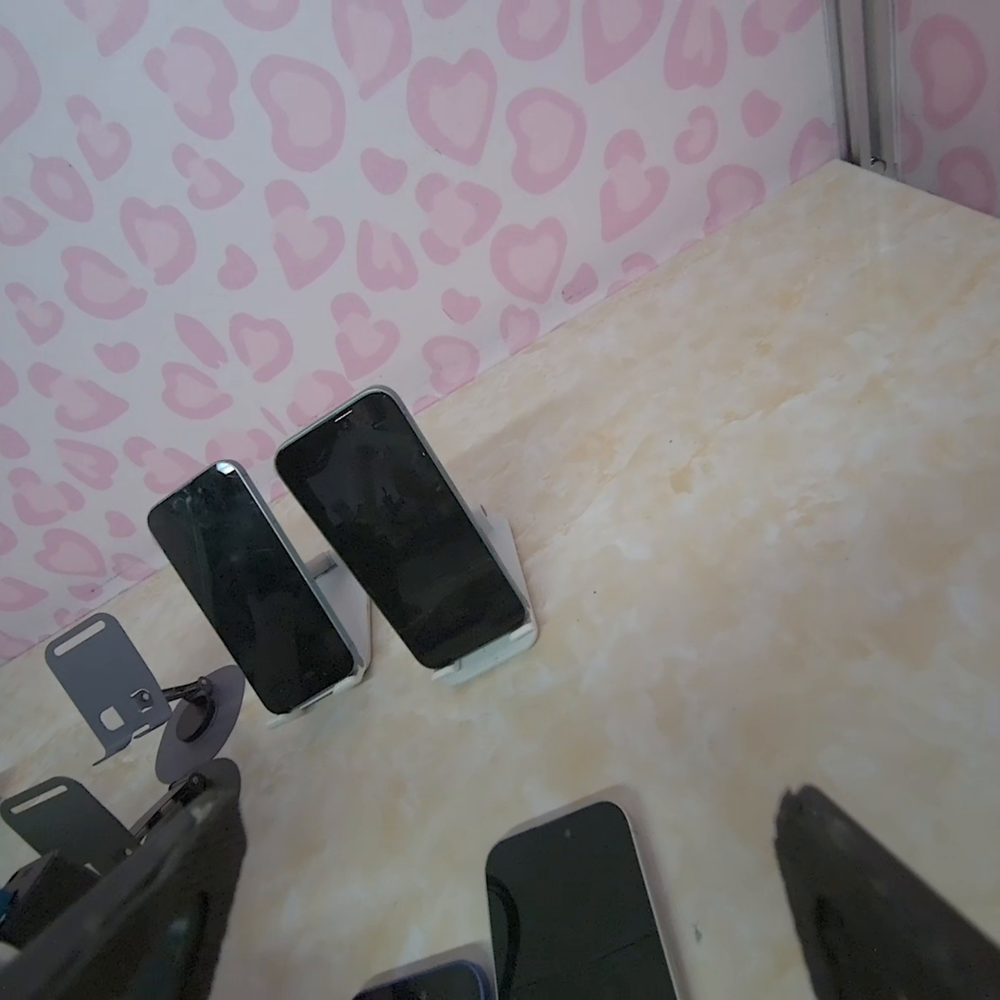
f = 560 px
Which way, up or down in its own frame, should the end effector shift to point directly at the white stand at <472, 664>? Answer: It's down in the gripper's frame.
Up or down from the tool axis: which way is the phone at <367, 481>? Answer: Move the gripper down.
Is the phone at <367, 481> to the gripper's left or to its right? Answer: It's left for the phone at <367, 481>.
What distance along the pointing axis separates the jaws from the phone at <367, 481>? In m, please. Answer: Still 0.193 m.
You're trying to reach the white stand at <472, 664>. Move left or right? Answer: Pretty sure it's left.
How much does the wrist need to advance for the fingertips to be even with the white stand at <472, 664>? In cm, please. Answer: 18.8 cm ahead.
